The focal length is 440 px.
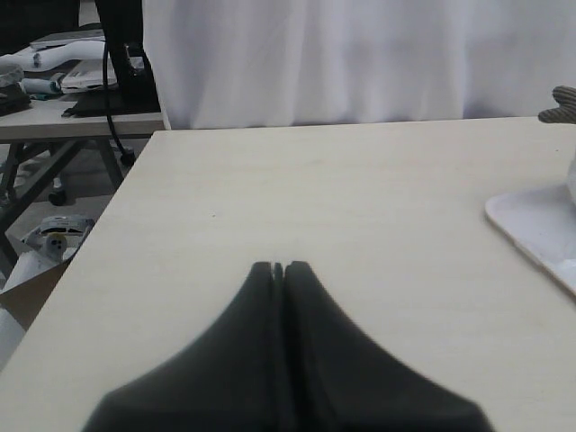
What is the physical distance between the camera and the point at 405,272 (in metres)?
0.406

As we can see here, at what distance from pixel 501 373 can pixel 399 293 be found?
0.319 feet

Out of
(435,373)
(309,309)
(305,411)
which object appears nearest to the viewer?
(305,411)

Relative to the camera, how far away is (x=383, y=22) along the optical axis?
0.631 m

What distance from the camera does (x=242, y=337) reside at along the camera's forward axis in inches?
3.05

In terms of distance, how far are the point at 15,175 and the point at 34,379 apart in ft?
2.729

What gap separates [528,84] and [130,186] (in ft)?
1.948

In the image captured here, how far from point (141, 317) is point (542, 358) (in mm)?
313

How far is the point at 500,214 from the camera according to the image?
46.9 centimetres

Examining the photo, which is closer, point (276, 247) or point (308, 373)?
point (308, 373)

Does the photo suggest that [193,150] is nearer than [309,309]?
No

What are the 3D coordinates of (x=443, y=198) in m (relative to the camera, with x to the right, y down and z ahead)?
(0.178, 0.003, 0.505)

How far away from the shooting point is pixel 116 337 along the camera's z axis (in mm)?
363

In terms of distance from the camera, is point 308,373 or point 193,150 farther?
point 193,150

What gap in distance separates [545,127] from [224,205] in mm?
478

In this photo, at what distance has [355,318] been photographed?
1.192 ft

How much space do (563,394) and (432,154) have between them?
356mm

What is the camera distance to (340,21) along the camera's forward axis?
0.626 metres

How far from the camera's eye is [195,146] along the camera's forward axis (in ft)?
2.194

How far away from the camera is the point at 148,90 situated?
2.631 feet

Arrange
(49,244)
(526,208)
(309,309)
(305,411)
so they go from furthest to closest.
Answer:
(49,244), (526,208), (309,309), (305,411)

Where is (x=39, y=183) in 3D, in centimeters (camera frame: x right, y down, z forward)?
(-56.5, -3.0, 102.2)

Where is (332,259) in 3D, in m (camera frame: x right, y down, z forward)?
(0.045, 0.061, 0.427)
